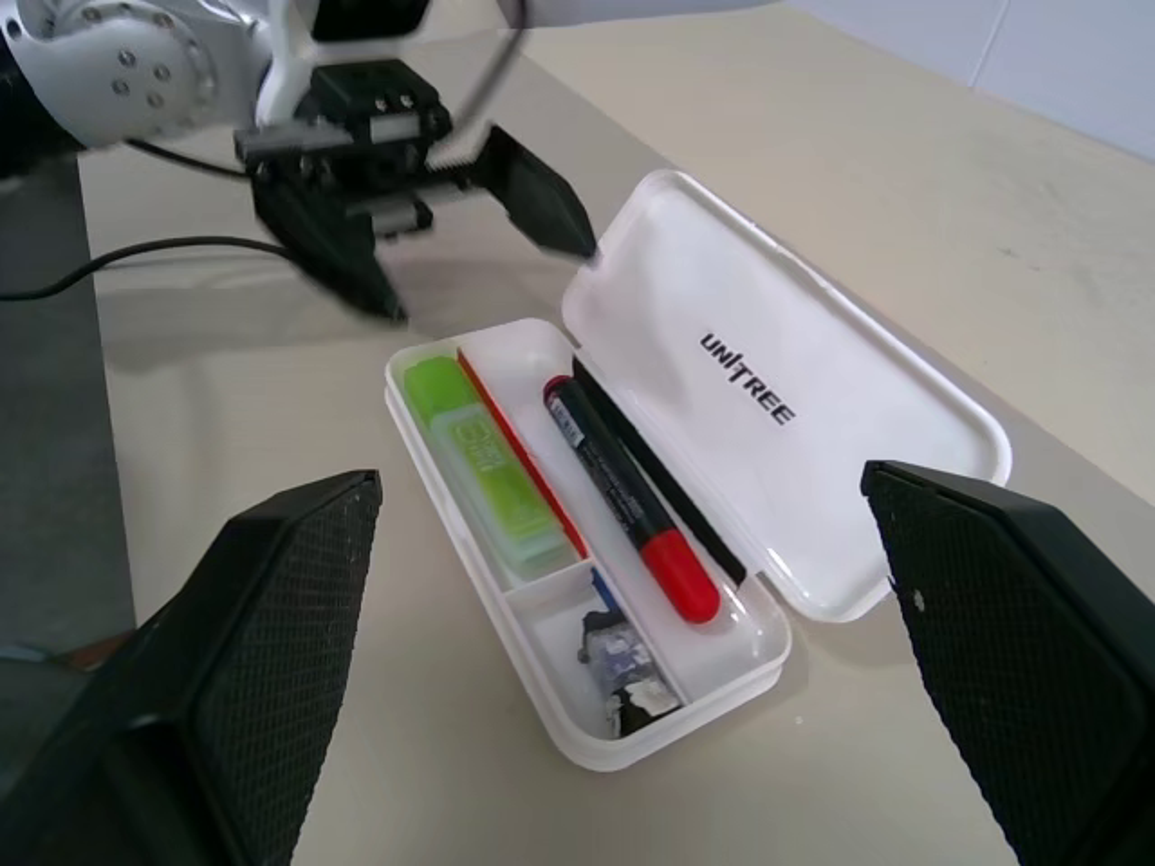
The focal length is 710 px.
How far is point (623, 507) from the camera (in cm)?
27.4
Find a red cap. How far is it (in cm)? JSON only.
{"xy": [668, 554], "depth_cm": 25.8}
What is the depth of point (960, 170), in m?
0.552
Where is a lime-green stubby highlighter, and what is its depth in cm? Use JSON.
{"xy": [482, 469], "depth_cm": 28.5}
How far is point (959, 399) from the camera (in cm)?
21.6
